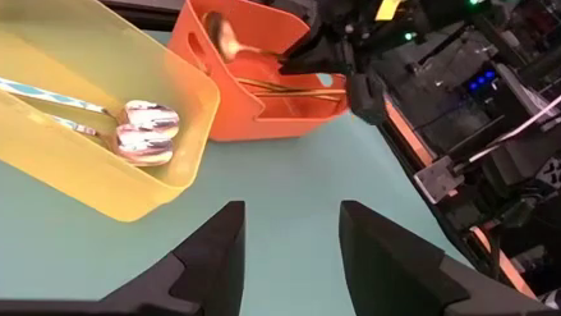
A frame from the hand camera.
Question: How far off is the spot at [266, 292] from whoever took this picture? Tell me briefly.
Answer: About 342mm from the camera.

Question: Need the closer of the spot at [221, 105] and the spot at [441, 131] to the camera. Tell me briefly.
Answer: I'd say the spot at [221, 105].

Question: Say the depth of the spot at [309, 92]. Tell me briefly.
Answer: Estimated at 481mm.

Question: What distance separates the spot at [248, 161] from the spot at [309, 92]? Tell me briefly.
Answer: Straight line: 120mm.

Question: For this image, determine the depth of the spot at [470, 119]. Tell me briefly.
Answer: Its depth is about 3728mm.

